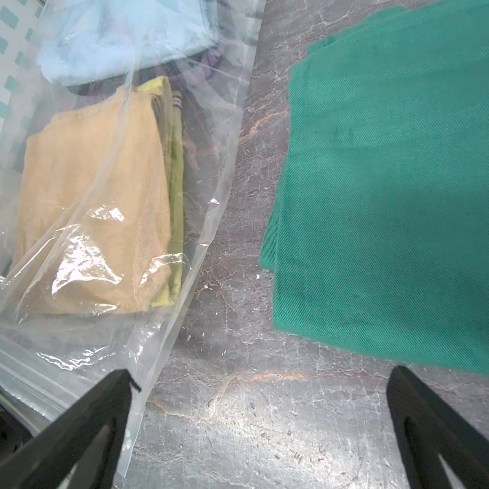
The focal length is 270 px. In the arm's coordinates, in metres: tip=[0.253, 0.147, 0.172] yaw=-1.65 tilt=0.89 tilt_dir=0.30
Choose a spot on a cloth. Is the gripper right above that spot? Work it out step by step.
Cloth: at (108, 38)
Going straight down, the gripper lands at: (337, 362)
Gap right in the picture ≈ -0.248 m
Gap up in the picture ≈ 0.365 m
Picture right, in the arm's axes = (cos(yaw), sin(yaw)) = (cos(-1.65), sin(-1.65)) = (-0.079, -0.997)
Picture up, in the arm's axes = (-sin(yaw), cos(yaw)) = (0.997, -0.079)
Move = gap right * picture right + gap up * picture up = -0.248 * (-0.079, -0.997) + 0.365 * (0.997, -0.079) = (0.383, 0.218) m
Goal = tip + move = (0.253, 0.147) + (0.383, 0.218) = (0.636, 0.365) m
Length of the move = sqrt(0.383^2 + 0.218^2) = 0.441 m
Lined up (within 0.02 m)? 0.441 >= 0.02, so no
